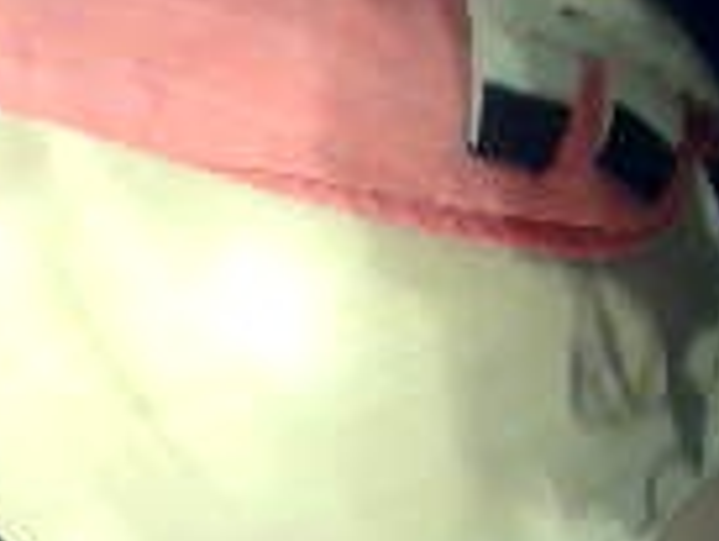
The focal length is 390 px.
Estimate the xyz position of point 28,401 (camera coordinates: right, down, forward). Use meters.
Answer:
(-0.131, 0.048, 0.117)

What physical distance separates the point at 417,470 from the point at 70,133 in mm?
146

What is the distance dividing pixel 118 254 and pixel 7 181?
0.05 meters

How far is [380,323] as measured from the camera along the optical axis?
0.12 meters

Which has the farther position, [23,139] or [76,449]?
[76,449]

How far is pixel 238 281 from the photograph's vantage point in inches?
4.32

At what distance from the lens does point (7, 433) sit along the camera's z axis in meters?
0.12

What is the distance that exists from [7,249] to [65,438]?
0.09m

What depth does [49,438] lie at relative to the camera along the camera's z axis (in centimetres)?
12.2

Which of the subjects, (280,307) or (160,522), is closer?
(280,307)

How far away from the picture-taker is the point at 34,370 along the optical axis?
11.3cm

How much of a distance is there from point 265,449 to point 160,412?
39mm

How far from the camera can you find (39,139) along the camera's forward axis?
9.4cm

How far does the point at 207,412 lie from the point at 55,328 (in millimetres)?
64

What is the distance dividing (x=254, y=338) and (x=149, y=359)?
0.04 m

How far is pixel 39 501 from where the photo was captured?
0.14 m

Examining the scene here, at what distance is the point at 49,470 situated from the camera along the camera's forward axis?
12.7cm

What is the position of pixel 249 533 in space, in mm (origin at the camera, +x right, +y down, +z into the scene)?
(-34, 104, 137)

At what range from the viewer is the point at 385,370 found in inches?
4.66

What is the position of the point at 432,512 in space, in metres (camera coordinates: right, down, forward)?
(0.033, 0.077, 0.133)

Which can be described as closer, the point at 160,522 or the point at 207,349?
the point at 207,349
